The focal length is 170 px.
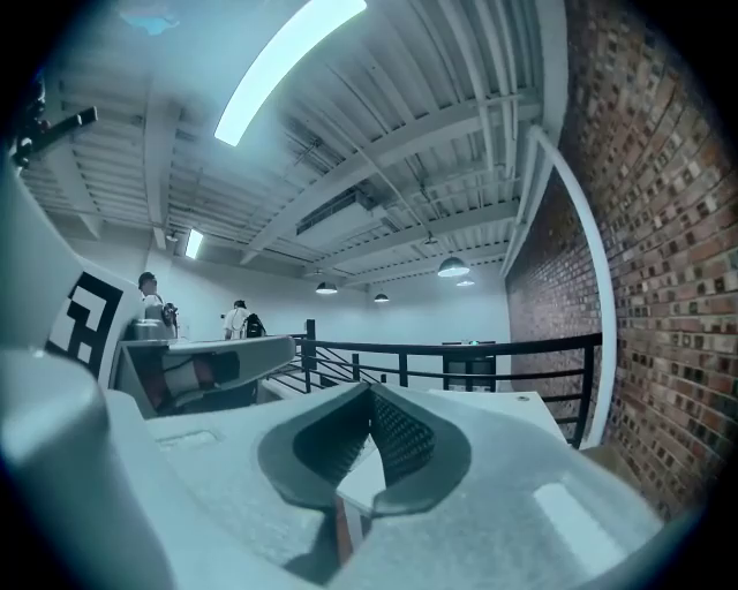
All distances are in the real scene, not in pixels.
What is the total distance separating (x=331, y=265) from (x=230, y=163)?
10.501ft

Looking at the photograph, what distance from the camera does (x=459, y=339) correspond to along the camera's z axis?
5665 mm

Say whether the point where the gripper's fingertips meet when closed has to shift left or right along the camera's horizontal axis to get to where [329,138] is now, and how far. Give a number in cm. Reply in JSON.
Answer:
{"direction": "left", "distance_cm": 40.6}

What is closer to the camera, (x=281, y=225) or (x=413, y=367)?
(x=281, y=225)

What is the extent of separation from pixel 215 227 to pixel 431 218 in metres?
4.125

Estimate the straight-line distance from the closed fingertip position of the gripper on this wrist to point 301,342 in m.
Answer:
2.425

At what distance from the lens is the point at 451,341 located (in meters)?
5.808

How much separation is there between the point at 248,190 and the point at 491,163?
2925 millimetres

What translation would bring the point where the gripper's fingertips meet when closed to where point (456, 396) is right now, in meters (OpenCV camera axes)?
(0.464, 0.477, 0.695)

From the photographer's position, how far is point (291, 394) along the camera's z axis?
2349mm

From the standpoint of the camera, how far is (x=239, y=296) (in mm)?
3688

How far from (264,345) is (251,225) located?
363.2 centimetres

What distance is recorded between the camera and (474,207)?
8.362ft

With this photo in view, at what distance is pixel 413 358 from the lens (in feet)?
19.732

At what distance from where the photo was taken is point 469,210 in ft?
8.539

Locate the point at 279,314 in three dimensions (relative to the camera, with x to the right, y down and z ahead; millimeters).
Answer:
(-2487, 457, 4486)

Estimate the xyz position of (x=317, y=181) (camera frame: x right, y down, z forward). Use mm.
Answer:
(-666, -1477, 1936)

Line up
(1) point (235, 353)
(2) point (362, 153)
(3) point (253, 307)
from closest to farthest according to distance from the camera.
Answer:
(1) point (235, 353)
(2) point (362, 153)
(3) point (253, 307)

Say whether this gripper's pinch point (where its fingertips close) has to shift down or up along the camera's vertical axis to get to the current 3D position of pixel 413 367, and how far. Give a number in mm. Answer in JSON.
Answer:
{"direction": "down", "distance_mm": 2457}

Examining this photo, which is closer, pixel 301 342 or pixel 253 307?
pixel 301 342

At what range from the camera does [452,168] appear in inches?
69.00

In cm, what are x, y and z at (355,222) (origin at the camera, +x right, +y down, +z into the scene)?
(-21.2, -110.4, 246.5)

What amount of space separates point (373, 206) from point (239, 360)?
100.30 inches

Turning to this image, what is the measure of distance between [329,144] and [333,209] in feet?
2.961

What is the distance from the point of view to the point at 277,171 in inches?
67.09

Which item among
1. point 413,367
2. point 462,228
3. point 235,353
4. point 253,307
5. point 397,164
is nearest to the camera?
point 235,353
